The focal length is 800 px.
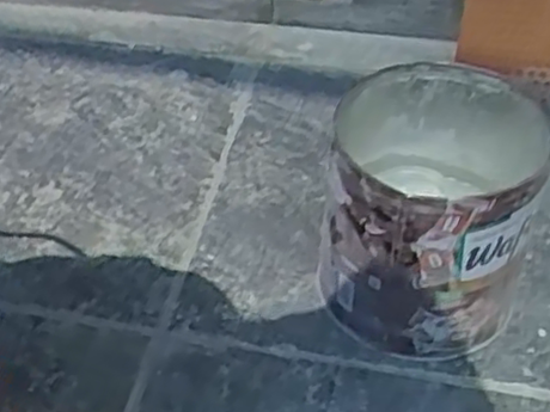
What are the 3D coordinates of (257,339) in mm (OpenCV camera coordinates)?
(-13, 100, 597)

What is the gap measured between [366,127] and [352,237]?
11.1 cm

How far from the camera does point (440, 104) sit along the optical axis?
0.61m

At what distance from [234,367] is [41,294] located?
6.70 inches

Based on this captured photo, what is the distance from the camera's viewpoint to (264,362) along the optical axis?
1.907 ft

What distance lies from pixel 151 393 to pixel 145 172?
0.25 m

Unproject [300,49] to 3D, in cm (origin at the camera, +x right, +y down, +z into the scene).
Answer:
(2.9, -17.6, 89.8)

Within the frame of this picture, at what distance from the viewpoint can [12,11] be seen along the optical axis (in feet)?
3.19

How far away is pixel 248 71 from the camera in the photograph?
867 millimetres

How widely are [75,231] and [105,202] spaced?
0.04 m

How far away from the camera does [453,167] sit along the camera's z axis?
0.64 m

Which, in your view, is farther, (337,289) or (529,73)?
(529,73)

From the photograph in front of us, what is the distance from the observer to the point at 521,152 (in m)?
0.59

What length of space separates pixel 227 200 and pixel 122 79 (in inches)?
9.06

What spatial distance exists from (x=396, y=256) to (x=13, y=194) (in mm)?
376

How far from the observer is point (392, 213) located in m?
0.49

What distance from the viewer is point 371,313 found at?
56.7 cm

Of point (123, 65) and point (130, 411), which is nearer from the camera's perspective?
point (130, 411)

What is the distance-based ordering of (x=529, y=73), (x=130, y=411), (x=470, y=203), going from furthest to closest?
(x=529, y=73) > (x=130, y=411) > (x=470, y=203)

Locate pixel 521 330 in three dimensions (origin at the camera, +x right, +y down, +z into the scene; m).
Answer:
(0.181, 0.092, 0.605)

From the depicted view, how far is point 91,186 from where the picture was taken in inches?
28.41

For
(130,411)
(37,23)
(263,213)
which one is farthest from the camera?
(37,23)

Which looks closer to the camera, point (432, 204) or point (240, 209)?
point (432, 204)
